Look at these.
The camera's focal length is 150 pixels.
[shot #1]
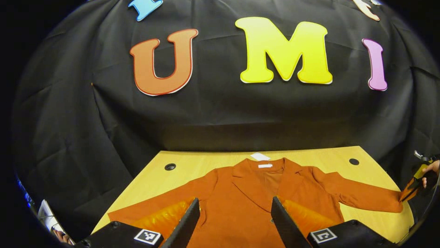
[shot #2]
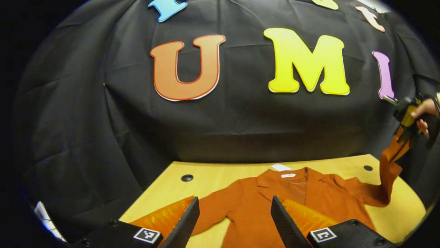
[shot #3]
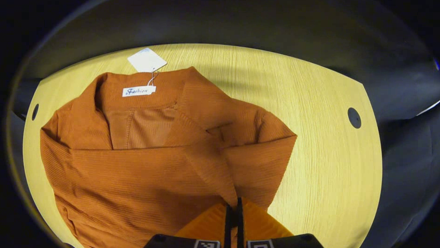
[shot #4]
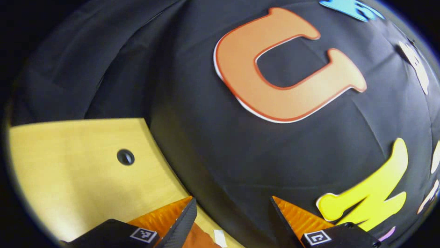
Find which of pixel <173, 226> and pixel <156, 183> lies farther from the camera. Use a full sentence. Measured from the camera, the farther of pixel <173, 226> and pixel <156, 183> is pixel <156, 183>.
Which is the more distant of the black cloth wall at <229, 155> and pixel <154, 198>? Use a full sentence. Between the black cloth wall at <229, 155> and pixel <154, 198>, the greater distance from the camera belongs to pixel <154, 198>.
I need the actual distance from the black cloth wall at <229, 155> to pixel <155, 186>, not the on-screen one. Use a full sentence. The Euclidean distance from the black cloth wall at <229, 155> to pixel <155, 186> measures 26.7 cm.
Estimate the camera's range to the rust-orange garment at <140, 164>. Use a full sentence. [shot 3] From the lens, the rust-orange garment at <140, 164> is about 16.5 cm away.
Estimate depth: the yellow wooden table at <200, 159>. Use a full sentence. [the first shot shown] Judging by eye, the yellow wooden table at <200, 159> is 66.2 cm from the camera.
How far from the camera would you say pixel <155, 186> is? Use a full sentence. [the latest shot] In camera coordinates, pixel <155, 186> has a depth of 38.2 cm.
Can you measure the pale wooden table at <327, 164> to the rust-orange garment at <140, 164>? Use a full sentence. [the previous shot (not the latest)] As the crow flies, the pale wooden table at <327, 164> to the rust-orange garment at <140, 164> is 28.4 cm.
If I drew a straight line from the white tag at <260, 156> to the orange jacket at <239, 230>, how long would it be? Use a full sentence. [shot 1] The distance from the white tag at <260, 156> to the orange jacket at <239, 230> is 38.1 cm.
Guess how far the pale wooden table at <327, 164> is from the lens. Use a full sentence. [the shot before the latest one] The pale wooden table at <327, 164> lies at roughly 19.4 cm from the camera.
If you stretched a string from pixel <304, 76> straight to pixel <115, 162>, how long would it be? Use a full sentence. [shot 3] In the real scene, pixel <304, 76> and pixel <115, 162> are separated by 35.7 cm, point to point.
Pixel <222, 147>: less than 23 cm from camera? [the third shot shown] yes
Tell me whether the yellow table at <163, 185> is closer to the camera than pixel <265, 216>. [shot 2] no
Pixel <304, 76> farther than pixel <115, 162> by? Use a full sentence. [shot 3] The additional distance from the camera to pixel <304, 76>, beyond pixel <115, 162>, is 8.2 cm.
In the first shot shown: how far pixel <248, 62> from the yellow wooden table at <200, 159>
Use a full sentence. The actual distance between pixel <248, 62> and the yellow wooden table at <200, 159> is close to 50.0 cm.
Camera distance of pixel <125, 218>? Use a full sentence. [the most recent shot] Along the camera's viewing axis, pixel <125, 218> is 24.0 cm out.
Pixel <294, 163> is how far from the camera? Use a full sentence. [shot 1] Relative to the camera, pixel <294, 163> sits at a depth of 50.2 cm.
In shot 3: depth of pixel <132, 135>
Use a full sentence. Judging by eye, pixel <132, 135> is 17.9 cm from the camera.
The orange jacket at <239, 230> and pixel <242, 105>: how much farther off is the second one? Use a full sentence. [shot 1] The front-to-back separation from the orange jacket at <239, 230> back to pixel <242, 105> is 25.4 cm.
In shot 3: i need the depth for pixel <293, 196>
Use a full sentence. From the lens, pixel <293, 196> is about 17.4 cm away.
